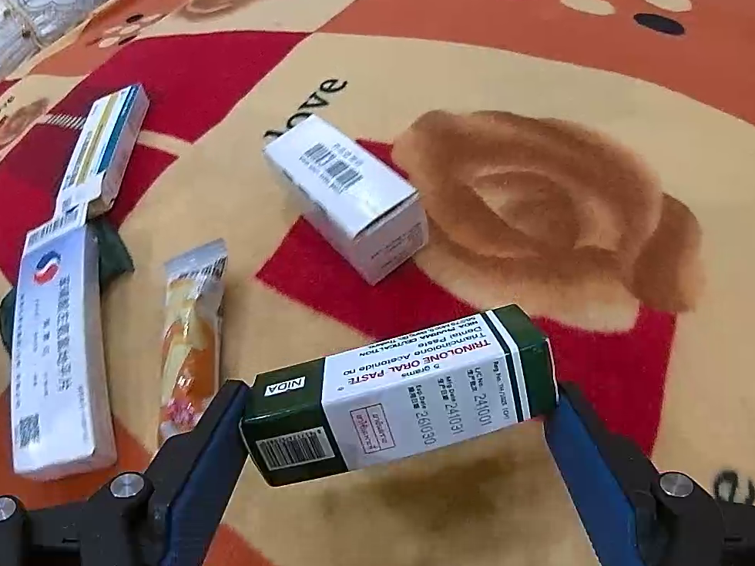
### Which side should I shove the orange snack packet near (193, 276) from, left or right, so it slides out of the frame across the closer side edge?
[A] right
[B] left
A

### If the photo were mistakenly rotated 180 degrees and then flipped left-to-right, which side of centre would the orange snack packet near (193, 276) be on, right or left?
[A] left
[B] right
A

